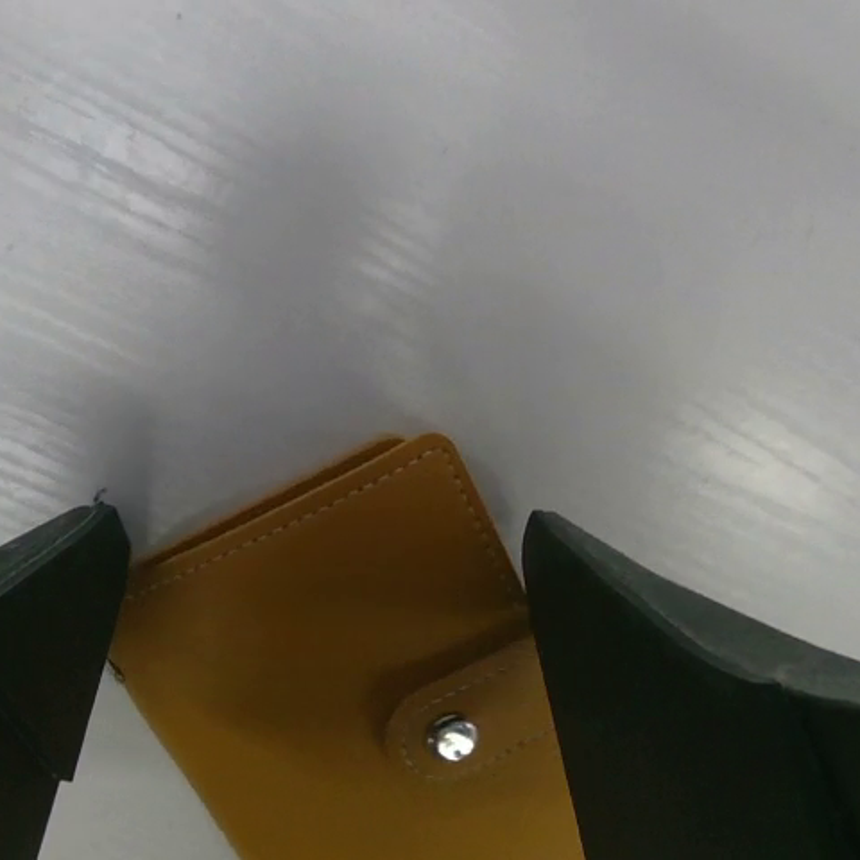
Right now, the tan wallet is 0.02m from the gripper tips.
